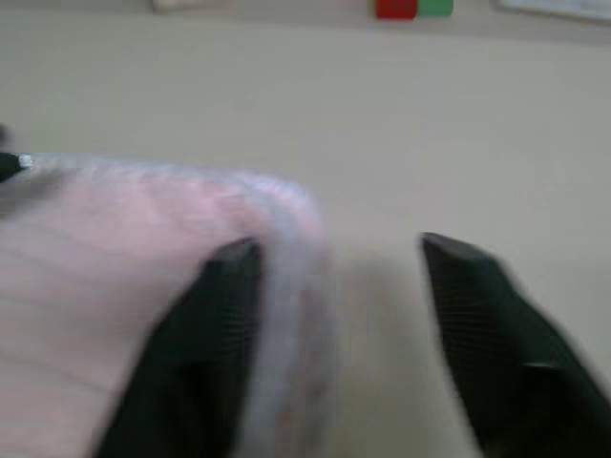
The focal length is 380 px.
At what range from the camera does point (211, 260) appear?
7.6cm

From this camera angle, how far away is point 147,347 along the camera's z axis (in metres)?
0.065

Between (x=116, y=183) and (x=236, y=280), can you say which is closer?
(x=236, y=280)

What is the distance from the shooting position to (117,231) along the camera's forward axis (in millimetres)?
112

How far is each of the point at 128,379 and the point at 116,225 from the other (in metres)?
0.062

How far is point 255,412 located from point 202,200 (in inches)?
2.50

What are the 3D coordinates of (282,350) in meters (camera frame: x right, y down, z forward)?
(-0.004, 0.027, 0.083)

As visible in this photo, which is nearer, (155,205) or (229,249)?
(229,249)

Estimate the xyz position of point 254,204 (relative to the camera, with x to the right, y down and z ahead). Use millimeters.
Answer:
(-14, -7, 108)

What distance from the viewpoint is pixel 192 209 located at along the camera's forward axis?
0.369ft

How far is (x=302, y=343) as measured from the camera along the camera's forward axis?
0.286ft

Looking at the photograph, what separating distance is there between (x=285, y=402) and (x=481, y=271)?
0.047 meters

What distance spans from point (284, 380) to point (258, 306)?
1.6 cm

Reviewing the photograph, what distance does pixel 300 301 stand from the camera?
0.094 meters

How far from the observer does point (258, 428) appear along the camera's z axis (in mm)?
71

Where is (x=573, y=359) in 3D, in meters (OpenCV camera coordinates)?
(0.046, 0.022, 0.063)

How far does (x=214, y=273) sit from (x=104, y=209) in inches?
2.58

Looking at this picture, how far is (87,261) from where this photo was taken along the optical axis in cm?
10.5

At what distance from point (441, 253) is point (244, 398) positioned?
52 mm

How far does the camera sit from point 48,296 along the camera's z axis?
9.7 centimetres
